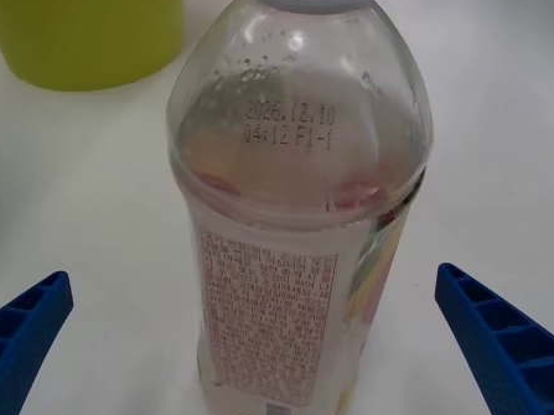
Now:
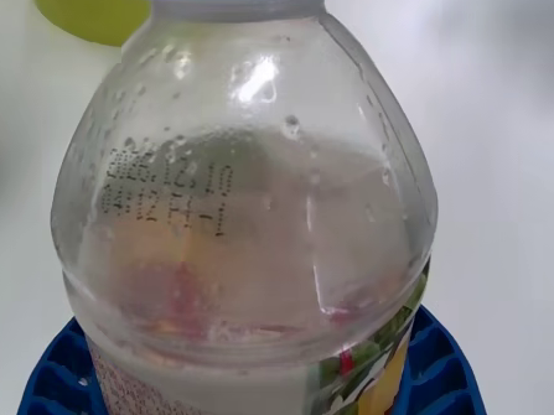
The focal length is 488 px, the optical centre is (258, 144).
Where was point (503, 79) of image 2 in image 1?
[505, 36]
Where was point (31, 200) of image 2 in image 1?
[10, 252]
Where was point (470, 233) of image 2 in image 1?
[508, 191]
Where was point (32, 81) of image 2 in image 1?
[7, 139]
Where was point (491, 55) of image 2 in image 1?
[485, 17]
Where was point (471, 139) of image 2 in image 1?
[484, 98]
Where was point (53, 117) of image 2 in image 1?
[30, 168]
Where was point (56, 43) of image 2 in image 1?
[29, 102]
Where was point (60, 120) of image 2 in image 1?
[36, 170]
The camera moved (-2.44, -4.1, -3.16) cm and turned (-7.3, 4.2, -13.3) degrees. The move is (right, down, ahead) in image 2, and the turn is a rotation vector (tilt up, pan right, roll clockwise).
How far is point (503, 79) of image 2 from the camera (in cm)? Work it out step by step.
In image 1: (505, 36)
Lens distortion: small
With the camera's turn undone = (505, 36) rotated by (7.3, -4.2, 13.3) degrees = (493, 31)
Shift in y = 31 - 79 = -48 px
Pixels from centre = 31 - 144 = -113 px
Depth = (focal length * move down - pixels from centre * move ahead) / shift = (488 * (-4.1) - (-113) * (-3.16)) / (-48) = (-2000.8 - 357.08) / (-48) = -2357.88 / (-48) = 49.1 cm
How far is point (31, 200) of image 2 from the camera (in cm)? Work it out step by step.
In image 1: (10, 252)
Lens distortion: small
With the camera's turn undone = (10, 252) rotated by (7.3, -4.2, 13.3) degrees = (-45, 127)
Shift in x = -45 - 31 = -76 px
Pixels from centre = -45 - 258 = -303 px
Depth = (focal length * move right - pixels from centre * move ahead) / shift = (488 * (-2.44) - (-303) * (-3.16)) / (-76) = (-1190.72 - 957.48) / (-76) = -2148.2 / (-76) = 28.3 cm
